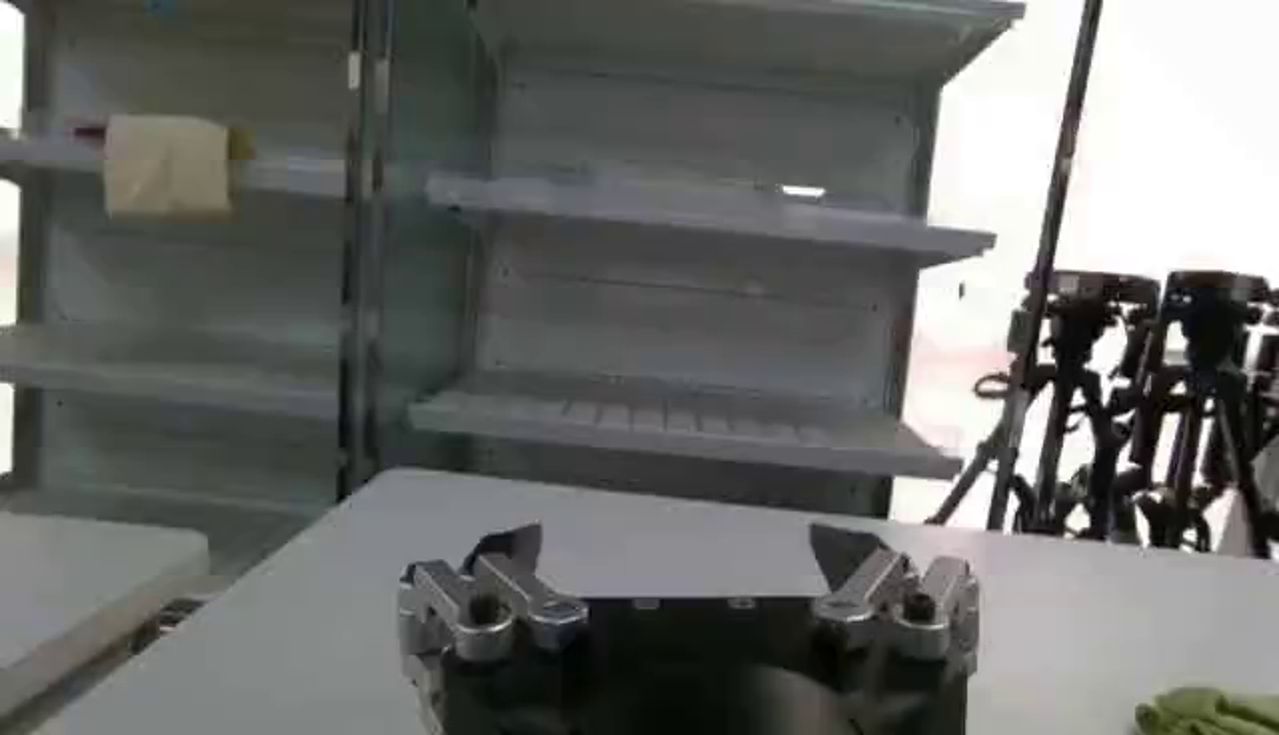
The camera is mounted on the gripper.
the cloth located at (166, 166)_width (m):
0.189
